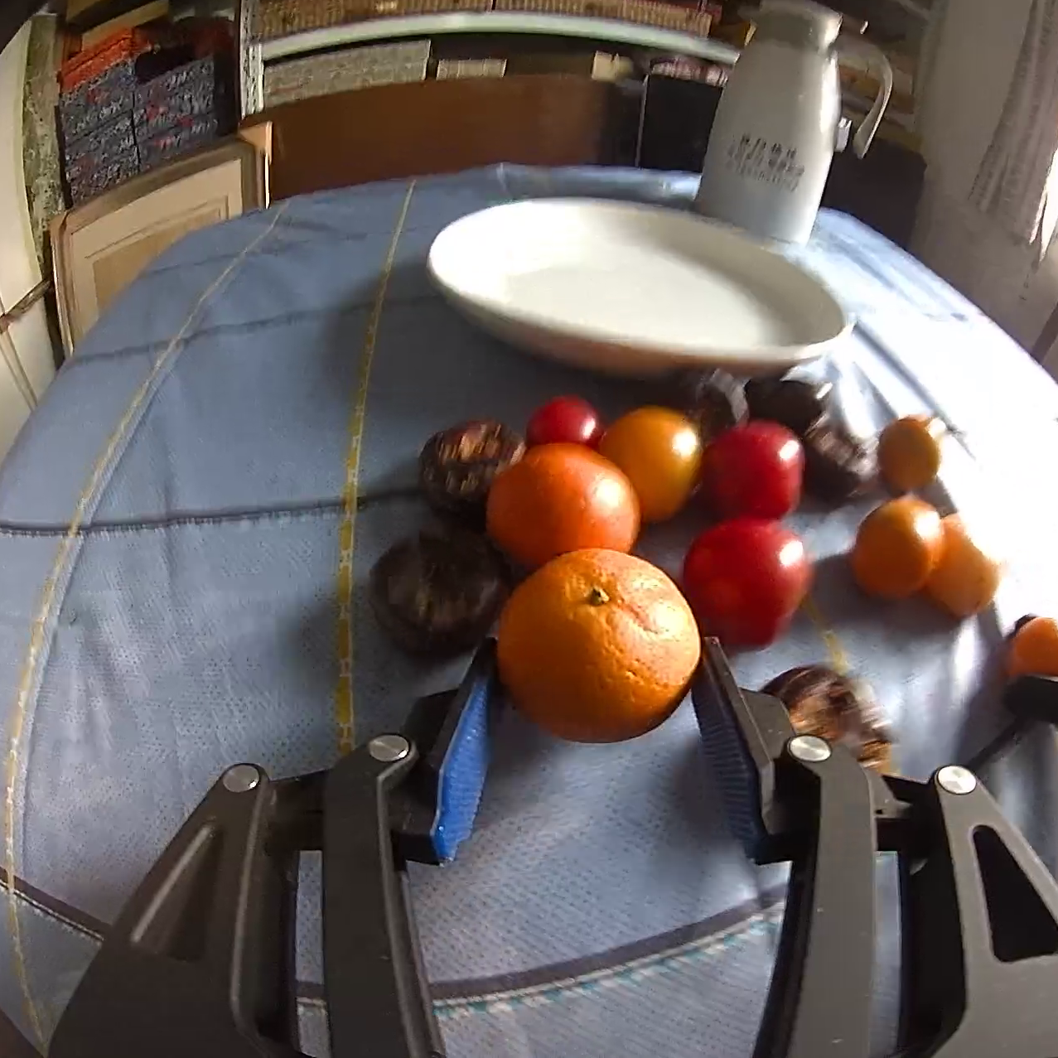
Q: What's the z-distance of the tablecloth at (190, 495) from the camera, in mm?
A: 167 mm
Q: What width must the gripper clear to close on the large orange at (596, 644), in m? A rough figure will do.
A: 0.04 m
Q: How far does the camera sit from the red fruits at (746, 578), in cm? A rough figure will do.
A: 14 cm
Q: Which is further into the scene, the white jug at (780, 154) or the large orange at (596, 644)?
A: the white jug
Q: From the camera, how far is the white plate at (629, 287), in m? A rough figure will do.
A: 0.31 m
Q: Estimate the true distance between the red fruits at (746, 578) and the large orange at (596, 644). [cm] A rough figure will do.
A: 6 cm
